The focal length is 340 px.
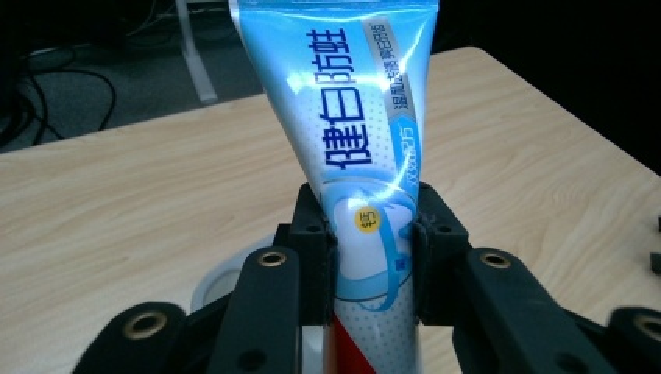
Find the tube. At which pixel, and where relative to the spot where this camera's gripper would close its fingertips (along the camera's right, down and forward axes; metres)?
(354, 147), offset (-0.003, -0.018, -0.025)

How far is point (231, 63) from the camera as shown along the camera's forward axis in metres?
1.586

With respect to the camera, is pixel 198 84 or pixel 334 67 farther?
pixel 198 84

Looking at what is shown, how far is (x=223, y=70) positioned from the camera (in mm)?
1539

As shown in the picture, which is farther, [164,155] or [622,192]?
[622,192]

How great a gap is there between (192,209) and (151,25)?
68.44 inches

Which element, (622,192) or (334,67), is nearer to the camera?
(334,67)

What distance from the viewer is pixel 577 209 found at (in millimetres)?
399

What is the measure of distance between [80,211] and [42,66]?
5.093 feet

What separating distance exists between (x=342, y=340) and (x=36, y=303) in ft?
1.000

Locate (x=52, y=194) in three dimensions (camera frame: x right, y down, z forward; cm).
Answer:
(-27.4, 0.6, 33.0)

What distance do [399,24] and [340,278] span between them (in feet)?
0.240

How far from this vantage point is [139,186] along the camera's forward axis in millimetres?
348

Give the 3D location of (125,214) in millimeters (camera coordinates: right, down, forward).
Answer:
(-199, 26, 326)

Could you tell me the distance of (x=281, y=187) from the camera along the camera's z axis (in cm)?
36.8

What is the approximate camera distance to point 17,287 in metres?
0.274

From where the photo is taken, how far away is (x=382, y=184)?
87mm

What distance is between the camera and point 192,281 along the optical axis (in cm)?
29.4
